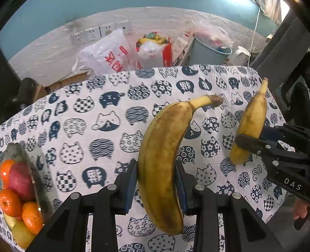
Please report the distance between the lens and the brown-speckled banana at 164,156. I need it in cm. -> 10.2cm.
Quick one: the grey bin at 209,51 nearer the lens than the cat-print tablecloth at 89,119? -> No.
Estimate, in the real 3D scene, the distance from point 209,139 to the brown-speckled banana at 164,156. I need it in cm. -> 15.1cm.
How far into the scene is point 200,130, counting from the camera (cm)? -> 22.6cm.
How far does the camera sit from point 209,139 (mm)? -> 220mm.
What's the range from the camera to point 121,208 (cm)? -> 6.3cm.
